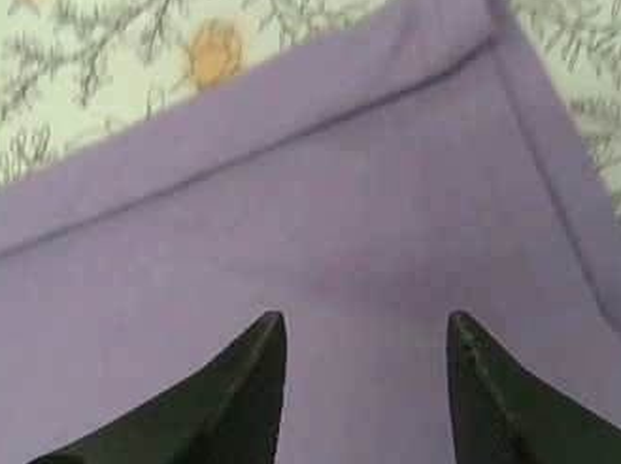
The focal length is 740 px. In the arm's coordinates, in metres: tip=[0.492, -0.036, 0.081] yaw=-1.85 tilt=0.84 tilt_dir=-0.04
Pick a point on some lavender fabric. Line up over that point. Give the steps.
Lavender fabric: at (389, 178)
Going straight down, the gripper lands at: (425, 287)
Error right in the picture ≈ -0.010 m
Error up in the picture ≈ 0.031 m
Picture right, in the arm's axes = (cos(yaw), sin(yaw)) = (cos(-1.85), sin(-1.85)) = (-0.276, -0.961)
Picture up, in the arm's axes = (-sin(yaw), cos(yaw)) = (0.961, -0.276)
Move = error right · picture right + error up · picture up = -0.010 · (-0.276, -0.961) + 0.031 · (0.961, -0.276) = (0.033, 0.001) m
New position = tip + move = (0.492, -0.036) + (0.033, 0.001) = (0.525, -0.035) m
Distance to move = √(0.033² + 0.001²) = 0.033 m
Lined up to begin with (within 0.02 m)? 0.033 ≥ 0.02, so no
